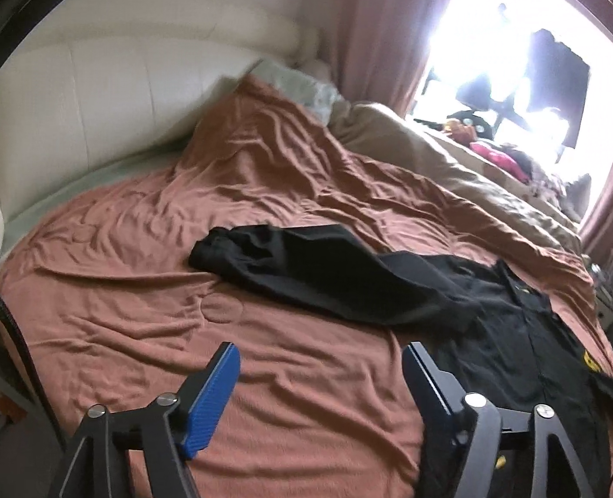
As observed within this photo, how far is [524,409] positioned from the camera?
237mm

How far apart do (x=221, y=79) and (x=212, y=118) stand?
0.205 m

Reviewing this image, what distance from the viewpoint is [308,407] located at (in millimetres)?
231

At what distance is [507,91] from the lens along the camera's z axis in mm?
1322

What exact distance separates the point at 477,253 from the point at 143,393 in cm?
81.5

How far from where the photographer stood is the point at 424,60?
1111 mm

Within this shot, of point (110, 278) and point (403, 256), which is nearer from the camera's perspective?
point (110, 278)

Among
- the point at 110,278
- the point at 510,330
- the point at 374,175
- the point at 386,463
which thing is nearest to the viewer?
the point at 386,463

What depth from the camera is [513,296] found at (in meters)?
0.490

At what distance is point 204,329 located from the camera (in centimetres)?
28.3

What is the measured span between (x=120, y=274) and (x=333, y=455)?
35.3 centimetres

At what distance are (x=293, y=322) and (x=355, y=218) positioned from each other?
1.112 feet

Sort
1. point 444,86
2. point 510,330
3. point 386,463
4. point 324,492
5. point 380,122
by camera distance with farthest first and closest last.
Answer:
point 444,86, point 380,122, point 510,330, point 386,463, point 324,492

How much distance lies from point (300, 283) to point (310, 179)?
1.172ft

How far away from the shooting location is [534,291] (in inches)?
21.40

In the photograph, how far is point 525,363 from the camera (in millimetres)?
320

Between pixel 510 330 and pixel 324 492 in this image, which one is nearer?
pixel 324 492

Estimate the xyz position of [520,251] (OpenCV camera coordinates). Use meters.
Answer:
(0.721, -0.007, 0.683)

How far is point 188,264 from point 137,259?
0.086 m

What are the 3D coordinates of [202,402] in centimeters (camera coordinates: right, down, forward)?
(-3.6, 5.0, 7.3)

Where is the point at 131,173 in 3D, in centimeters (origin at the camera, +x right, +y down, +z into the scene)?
(-45.1, -20.4, 55.9)

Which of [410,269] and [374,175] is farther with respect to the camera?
[374,175]

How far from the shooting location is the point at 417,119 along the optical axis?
1750mm
